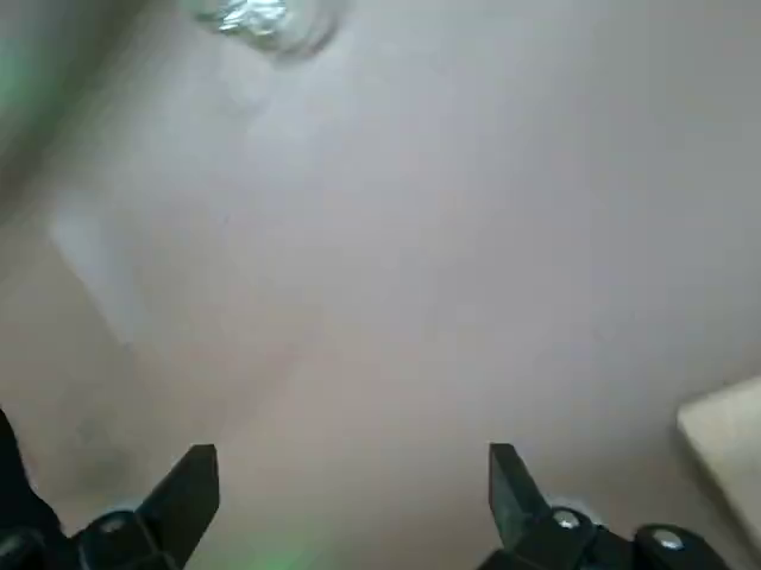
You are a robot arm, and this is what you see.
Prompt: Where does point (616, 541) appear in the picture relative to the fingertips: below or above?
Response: below

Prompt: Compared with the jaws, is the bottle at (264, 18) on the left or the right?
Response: left

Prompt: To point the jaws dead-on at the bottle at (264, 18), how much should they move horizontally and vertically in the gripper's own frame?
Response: left: 0.093 m, up: 0.256 m

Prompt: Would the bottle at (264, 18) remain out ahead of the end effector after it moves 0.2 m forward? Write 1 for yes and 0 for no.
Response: 1

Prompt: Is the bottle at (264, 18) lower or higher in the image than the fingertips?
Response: higher

